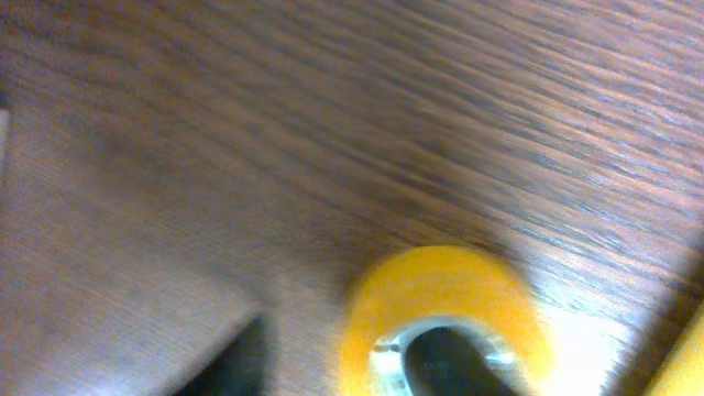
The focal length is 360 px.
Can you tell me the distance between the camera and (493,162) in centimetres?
8.8

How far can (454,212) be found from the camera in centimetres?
9.2

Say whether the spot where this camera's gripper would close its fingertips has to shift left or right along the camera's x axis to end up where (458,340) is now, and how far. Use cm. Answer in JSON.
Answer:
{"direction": "right", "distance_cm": 2.3}

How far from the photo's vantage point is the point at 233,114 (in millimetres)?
98

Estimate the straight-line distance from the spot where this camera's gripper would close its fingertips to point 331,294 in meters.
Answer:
0.011

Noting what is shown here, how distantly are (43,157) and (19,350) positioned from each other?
0.242 feet

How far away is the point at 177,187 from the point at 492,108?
8.9 cm

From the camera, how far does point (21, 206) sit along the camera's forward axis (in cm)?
11.6

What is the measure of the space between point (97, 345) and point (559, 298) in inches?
5.76

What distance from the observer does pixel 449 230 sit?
93 mm

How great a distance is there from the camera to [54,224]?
115 millimetres

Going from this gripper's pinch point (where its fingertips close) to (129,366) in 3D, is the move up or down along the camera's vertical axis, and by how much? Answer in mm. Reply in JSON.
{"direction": "down", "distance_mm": 23}

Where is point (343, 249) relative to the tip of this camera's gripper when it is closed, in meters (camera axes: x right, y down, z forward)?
(-0.001, -0.020, 0.004)

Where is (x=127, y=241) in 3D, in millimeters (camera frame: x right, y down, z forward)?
(-70, 14, 112)

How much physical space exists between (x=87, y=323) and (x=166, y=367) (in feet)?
0.104

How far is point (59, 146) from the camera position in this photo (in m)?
0.110

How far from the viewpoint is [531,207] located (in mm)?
89

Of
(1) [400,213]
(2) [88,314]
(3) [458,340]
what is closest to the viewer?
(3) [458,340]

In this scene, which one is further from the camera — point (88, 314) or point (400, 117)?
point (88, 314)

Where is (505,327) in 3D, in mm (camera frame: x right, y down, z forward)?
(37, 31, 83)

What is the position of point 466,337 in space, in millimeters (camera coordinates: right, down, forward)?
(26, 31, 79)

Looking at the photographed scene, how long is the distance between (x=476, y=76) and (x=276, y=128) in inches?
2.07

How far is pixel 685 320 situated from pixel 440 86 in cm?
8.3

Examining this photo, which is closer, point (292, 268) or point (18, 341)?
point (292, 268)

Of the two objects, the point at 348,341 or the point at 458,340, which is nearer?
the point at 458,340

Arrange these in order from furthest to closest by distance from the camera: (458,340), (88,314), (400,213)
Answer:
(88,314)
(400,213)
(458,340)

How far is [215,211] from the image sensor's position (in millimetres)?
104
